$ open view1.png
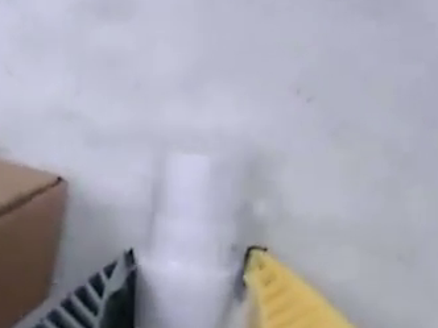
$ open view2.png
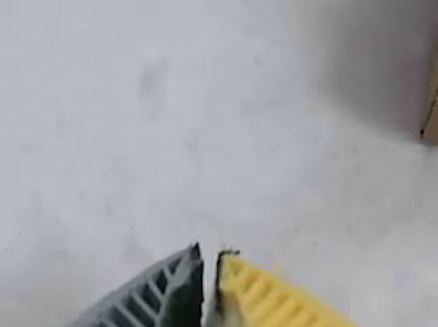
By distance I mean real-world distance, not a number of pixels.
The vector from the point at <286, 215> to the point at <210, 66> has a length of 6.8 cm.
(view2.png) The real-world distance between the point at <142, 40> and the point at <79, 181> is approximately 6.4 cm.
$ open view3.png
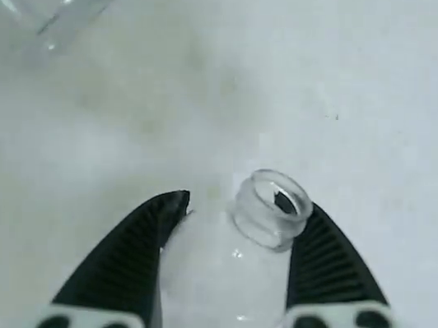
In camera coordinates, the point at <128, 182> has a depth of 15.9 cm.
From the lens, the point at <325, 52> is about 14.1 cm away.
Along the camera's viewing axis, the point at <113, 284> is 9.0 cm out.
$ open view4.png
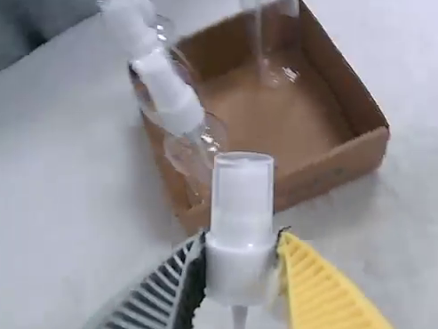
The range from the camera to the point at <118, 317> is 9.2 cm.
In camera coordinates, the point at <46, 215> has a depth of 36.1 cm.
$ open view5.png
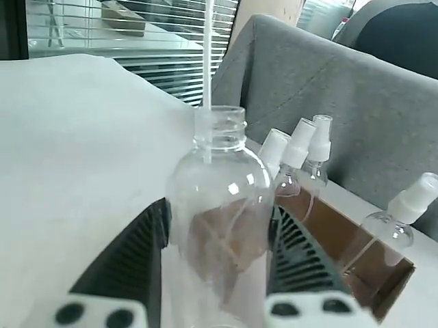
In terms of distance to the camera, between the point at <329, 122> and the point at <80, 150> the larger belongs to the point at <80, 150>.
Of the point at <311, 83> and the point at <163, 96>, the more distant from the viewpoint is the point at <163, 96>.
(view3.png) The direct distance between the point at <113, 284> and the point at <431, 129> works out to 13.8 cm.
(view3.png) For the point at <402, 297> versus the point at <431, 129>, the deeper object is the point at <402, 297>.
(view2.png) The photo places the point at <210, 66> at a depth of 24.1 cm.
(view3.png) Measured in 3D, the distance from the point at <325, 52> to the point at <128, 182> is 9.6 cm.
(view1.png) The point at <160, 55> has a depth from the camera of 13.8 cm.
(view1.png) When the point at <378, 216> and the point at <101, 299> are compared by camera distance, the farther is the point at <378, 216>.
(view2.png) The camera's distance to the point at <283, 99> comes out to 23.0 cm.
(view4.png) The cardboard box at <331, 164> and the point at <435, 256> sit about 9.2 cm from each other.
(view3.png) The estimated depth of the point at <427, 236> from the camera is 17.1 cm.
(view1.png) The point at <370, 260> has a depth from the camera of 13.6 cm.
